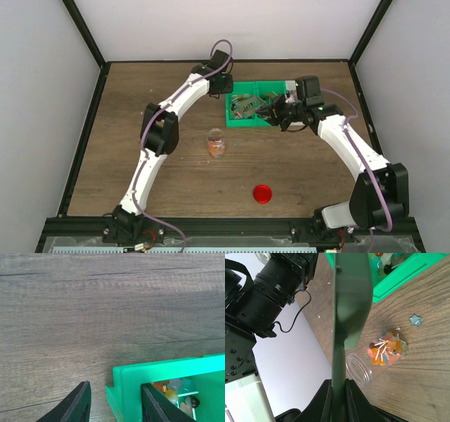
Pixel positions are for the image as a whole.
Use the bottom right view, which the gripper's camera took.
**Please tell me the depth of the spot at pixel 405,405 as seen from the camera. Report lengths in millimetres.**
367 millimetres.

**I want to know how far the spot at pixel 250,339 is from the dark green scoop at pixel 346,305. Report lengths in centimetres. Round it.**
17 centimetres.

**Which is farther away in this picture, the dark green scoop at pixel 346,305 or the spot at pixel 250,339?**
The spot at pixel 250,339.

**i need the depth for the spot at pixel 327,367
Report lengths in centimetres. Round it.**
82 centimetres.

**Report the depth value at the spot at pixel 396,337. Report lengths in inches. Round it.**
11 inches.

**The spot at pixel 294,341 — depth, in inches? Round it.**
30 inches.

